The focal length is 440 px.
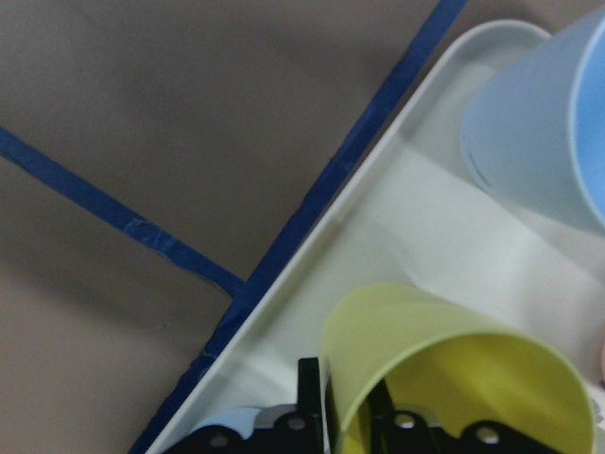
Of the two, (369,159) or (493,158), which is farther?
(369,159)

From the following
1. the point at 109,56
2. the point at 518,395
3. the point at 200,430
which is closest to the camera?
the point at 200,430

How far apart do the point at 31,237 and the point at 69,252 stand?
16mm

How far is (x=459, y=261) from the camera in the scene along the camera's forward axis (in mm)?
197

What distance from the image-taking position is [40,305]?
182mm

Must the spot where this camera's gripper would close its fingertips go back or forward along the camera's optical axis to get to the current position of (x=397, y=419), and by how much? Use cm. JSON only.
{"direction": "back", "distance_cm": 4.6}

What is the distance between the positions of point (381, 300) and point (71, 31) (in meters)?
0.159

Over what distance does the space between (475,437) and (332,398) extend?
0.042 metres

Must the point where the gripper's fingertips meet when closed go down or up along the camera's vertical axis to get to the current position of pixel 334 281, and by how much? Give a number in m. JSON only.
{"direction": "up", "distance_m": 0.034}

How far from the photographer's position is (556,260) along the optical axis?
0.202 metres

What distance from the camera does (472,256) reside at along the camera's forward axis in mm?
197

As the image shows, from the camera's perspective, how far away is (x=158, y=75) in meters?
0.175

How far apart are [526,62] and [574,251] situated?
10.3 centimetres

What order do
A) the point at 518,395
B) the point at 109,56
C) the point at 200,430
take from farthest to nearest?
1. the point at 109,56
2. the point at 518,395
3. the point at 200,430

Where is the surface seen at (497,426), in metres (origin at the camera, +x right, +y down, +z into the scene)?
(0.048, 0.049, 0.108)

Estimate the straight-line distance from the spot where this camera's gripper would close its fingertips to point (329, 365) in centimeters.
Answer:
1.9

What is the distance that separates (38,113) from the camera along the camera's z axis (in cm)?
17.2

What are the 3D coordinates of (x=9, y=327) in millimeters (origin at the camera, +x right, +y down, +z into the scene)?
(-123, 41, 182)

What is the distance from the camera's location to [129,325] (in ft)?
0.617

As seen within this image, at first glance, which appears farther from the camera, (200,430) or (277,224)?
(277,224)

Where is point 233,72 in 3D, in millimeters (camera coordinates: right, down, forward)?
(-29, -64, 179)

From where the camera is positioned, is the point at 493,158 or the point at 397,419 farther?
the point at 493,158

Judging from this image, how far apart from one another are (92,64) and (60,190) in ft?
0.169

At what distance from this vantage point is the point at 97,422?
19.3cm

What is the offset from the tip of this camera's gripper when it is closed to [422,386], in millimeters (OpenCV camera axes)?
(35, 7, 18)

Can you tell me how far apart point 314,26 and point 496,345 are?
14.2 cm

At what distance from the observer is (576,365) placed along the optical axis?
214 mm
